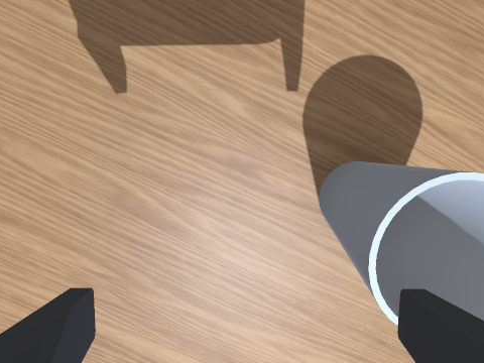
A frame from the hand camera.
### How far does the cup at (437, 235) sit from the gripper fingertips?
About 0.155 meters.

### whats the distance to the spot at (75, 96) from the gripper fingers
About 0.199 meters.

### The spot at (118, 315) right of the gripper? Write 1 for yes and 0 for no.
0

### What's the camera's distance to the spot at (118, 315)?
About 0.283 meters.

